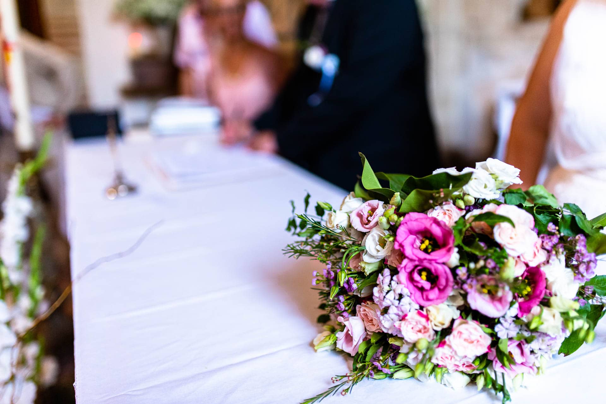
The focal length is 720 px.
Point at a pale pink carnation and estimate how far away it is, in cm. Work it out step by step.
Position in the image: (468, 338)
Endpoints: (453, 329), (488, 350)
Size in pixels = sqrt((488 - 453)^2 + (350 - 329)^2) = 41 px
True size: about 4.0 cm
Distance = focal length * true size / size in pixels = 720 * 4.0 / 41 = 70.2 cm
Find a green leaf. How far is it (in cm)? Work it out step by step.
Position in the image: (436, 182)
Endpoints: (402, 185), (470, 178)
Size in pixels = sqrt((470 - 402)^2 + (185 - 178)^2) = 68 px
True size: about 7.2 cm
Distance = focal length * true size / size in pixels = 720 * 7.2 / 68 = 76.2 cm
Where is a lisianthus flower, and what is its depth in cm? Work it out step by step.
Position in the image: (424, 238)
Endpoints: (397, 228), (454, 249)
Size in pixels = sqrt((454 - 397)^2 + (249 - 228)^2) = 61 px
True size: about 6.1 cm
Distance = focal length * true size / size in pixels = 720 * 6.1 / 61 = 72.0 cm
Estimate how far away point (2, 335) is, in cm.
93.9
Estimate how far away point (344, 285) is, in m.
0.784
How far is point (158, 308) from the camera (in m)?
0.958
